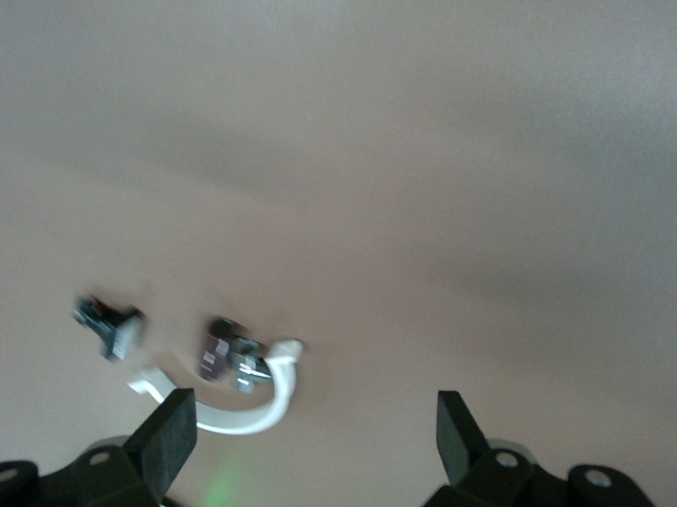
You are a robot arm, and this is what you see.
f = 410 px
left or right of the gripper, the white curved plastic strip at pixel (250, 421)? Left, judging by the image.
Determine the axial distance between the fingertips and the white curved plastic strip at pixel (250, 421). [millimeters] Approx. 268 mm.
